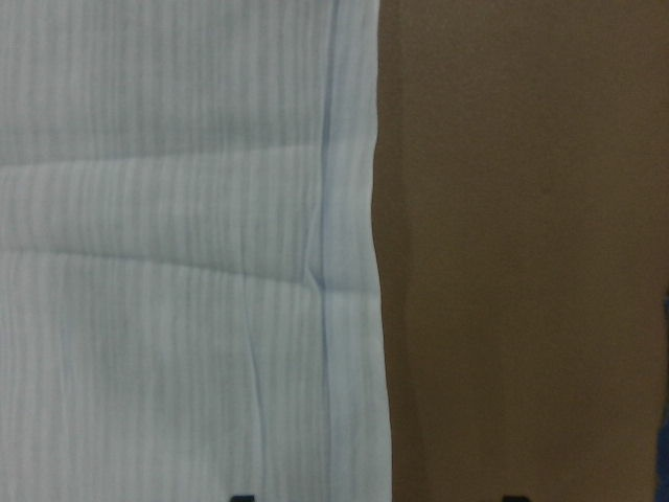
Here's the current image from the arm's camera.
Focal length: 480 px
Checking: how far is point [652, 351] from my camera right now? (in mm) ~151 mm
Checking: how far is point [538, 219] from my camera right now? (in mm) ~151 mm
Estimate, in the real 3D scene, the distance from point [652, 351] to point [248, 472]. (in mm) ~132 mm
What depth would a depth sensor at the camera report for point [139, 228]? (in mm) ~151 mm
